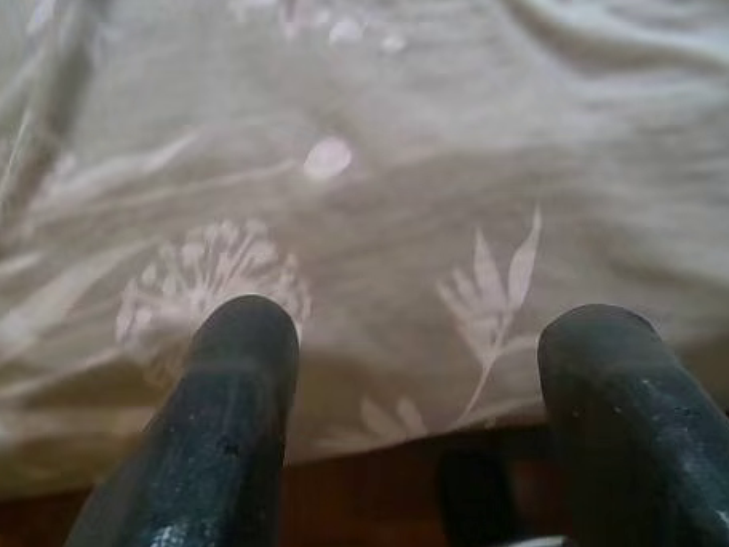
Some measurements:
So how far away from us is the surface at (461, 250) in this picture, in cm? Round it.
That's 28 cm.

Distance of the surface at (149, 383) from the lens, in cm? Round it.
Roughly 29 cm.

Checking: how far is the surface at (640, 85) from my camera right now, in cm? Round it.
Estimated at 29 cm.

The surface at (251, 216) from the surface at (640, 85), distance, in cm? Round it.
Best guess: 18 cm.

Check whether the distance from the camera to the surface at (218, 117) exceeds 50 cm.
No

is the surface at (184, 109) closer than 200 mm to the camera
No

